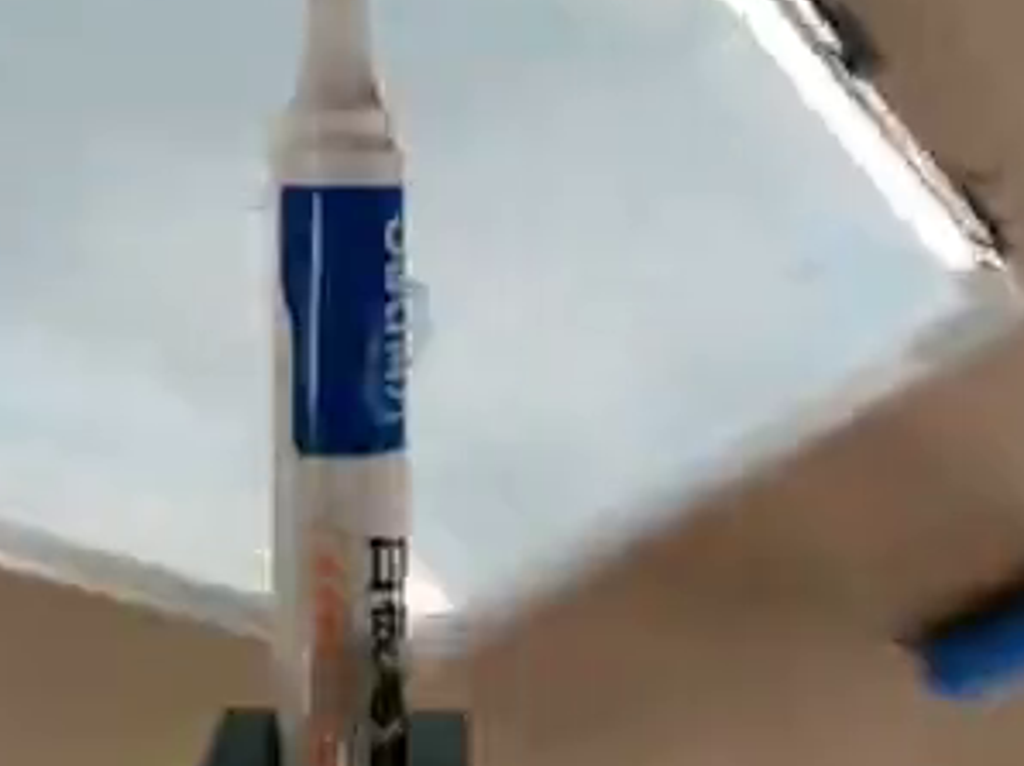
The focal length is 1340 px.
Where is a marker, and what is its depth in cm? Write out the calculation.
Position in the image: (338, 568)
Opposite edges: (275, 521), (406, 522)
Apparent size = √((406 − 275)² + (522 − 521)²) = 131 px
True size ≈ 1.3 cm
Depth = focal length × true size ÷ apparent size = 1340 × 1.3 ÷ 131 = 13.3 cm
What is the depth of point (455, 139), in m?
0.338
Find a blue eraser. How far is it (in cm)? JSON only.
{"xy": [1005, 640], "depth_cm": 72.0}
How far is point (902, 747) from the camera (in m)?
0.861
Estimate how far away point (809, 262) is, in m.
0.419
